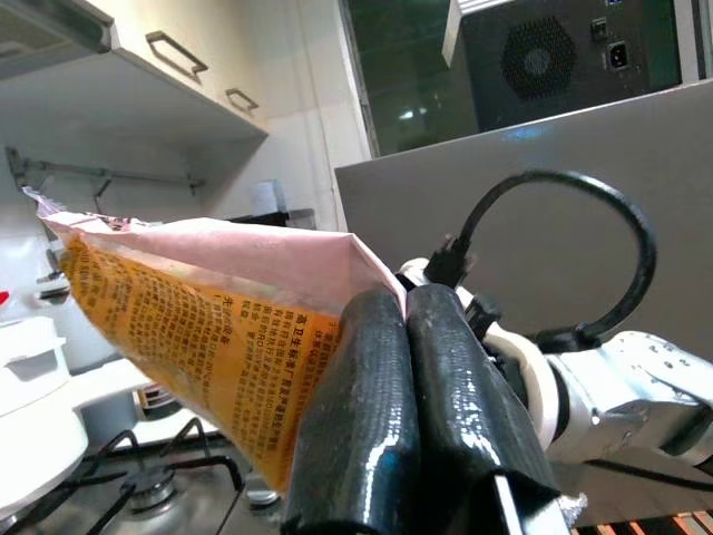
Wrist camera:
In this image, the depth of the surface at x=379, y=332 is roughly 3 in.
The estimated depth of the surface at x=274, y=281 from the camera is 5 in.
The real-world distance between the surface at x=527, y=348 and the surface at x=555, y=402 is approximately 1 in.
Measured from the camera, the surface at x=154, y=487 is 18 in away.
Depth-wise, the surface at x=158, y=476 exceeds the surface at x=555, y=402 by 11 in.
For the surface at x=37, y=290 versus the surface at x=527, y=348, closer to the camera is the surface at x=527, y=348.
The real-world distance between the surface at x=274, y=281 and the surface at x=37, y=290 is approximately 30 in.
